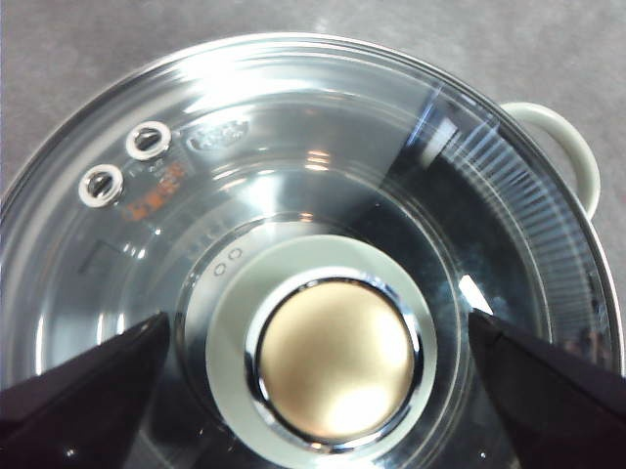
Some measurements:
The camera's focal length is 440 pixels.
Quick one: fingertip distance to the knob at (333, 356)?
2.1 cm
